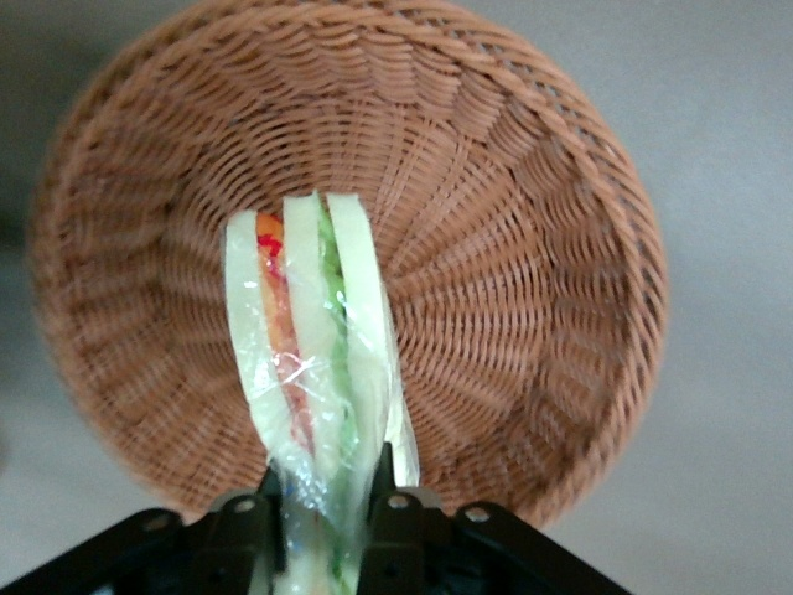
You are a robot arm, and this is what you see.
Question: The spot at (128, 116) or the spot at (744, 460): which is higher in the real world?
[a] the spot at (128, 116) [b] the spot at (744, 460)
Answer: [a]

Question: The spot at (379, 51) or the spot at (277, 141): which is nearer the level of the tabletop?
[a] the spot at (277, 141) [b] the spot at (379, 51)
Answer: [a]

